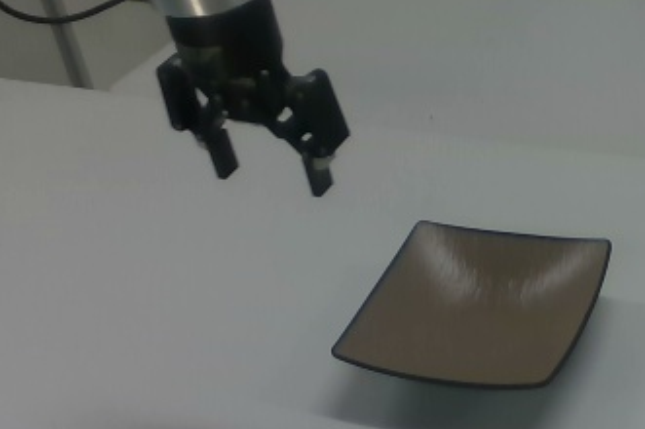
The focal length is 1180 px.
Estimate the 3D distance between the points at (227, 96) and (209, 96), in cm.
1.3
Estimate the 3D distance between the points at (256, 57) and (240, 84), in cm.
3.9
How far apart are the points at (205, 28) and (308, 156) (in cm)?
12.5
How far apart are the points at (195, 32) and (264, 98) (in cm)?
7.4
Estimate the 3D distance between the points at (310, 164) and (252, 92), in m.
0.070
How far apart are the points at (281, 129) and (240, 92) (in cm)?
4.2
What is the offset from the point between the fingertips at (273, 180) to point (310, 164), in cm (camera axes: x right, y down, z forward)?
3.6, -1.1, -4.5
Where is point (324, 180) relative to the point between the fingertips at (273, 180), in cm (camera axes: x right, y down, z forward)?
4.5, 0.1, -3.8
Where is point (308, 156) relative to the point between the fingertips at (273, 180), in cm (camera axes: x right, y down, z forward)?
3.6, -1.7, -5.5
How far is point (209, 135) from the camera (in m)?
0.927
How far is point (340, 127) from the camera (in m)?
0.875
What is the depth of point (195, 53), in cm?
82.8
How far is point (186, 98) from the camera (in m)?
0.917
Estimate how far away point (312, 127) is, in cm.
85.9
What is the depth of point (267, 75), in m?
0.851
